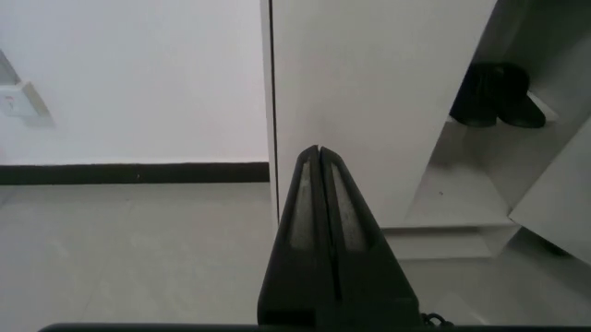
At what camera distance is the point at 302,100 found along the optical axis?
35.5 cm

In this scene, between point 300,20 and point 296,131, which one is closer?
point 300,20

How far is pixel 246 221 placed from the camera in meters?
0.704

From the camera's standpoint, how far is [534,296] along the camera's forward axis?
60.3cm

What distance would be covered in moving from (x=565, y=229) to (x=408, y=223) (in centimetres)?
24.5

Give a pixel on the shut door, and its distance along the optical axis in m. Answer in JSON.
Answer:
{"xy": [370, 83], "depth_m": 0.347}

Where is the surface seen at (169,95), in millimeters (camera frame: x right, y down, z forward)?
(-259, -154, 631)

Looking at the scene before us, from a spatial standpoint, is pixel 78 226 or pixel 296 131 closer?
pixel 296 131

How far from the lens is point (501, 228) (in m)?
0.600

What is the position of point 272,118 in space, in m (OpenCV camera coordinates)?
(-0.025, -0.061, 0.362)

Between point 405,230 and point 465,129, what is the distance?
0.922 feet

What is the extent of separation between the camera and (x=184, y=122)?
674mm

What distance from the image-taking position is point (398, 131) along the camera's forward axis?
40.0cm

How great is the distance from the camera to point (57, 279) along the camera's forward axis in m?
0.609

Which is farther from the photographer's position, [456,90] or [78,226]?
[78,226]

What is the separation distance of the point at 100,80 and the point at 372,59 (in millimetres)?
552

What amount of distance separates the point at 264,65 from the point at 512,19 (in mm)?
516

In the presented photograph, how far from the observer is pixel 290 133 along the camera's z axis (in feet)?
1.263
